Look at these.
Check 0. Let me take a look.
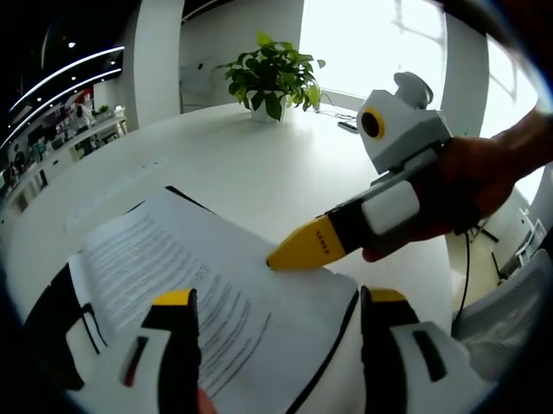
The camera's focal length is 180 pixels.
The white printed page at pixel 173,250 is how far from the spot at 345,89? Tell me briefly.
Estimated: 232.4 centimeters.

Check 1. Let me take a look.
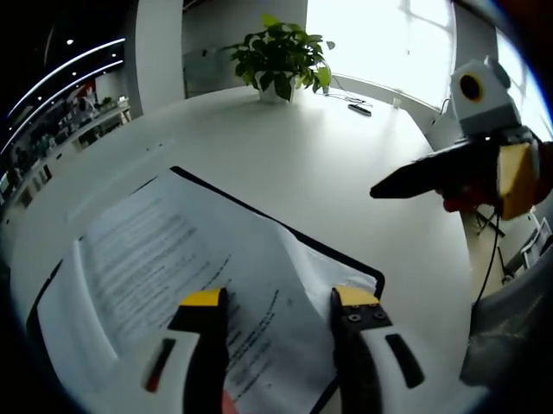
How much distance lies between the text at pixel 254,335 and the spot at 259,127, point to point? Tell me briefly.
About 39.4 centimeters.

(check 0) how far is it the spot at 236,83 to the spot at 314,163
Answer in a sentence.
It comes to 48.5 centimeters.

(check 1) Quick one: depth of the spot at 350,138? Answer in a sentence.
It's roughly 37.1 centimeters from the lens.

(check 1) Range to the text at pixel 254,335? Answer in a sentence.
Its depth is about 9.6 centimeters.

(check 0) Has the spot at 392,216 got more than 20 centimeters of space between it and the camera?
no

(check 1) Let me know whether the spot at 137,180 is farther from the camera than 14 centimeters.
yes

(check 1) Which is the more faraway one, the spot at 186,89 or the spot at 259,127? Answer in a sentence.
The spot at 186,89 lies farther out.

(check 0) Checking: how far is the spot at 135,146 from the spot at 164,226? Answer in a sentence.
I get 48.0 centimeters.

